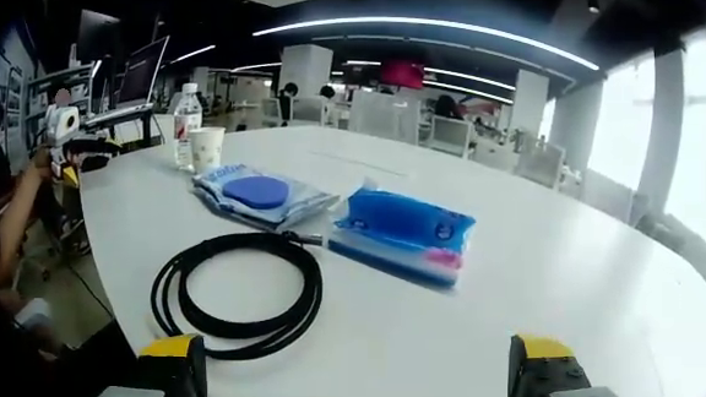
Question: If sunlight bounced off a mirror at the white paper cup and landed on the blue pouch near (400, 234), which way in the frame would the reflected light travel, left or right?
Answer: Right

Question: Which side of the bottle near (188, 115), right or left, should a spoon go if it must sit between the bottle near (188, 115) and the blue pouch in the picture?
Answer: Right

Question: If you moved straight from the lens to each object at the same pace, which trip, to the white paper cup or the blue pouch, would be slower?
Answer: The white paper cup

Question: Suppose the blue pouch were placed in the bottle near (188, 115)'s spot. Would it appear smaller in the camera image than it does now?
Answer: Yes

